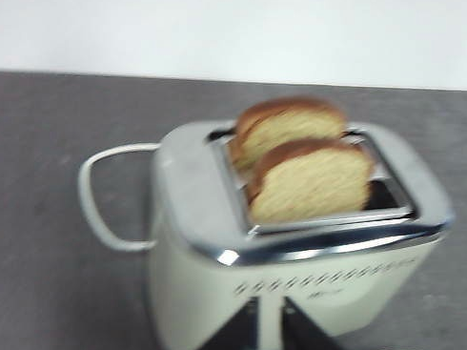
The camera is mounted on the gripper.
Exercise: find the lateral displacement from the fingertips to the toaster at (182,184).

It's 68 millimeters left.

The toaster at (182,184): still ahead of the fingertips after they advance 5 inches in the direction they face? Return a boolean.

True

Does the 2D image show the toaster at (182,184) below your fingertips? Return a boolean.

False.

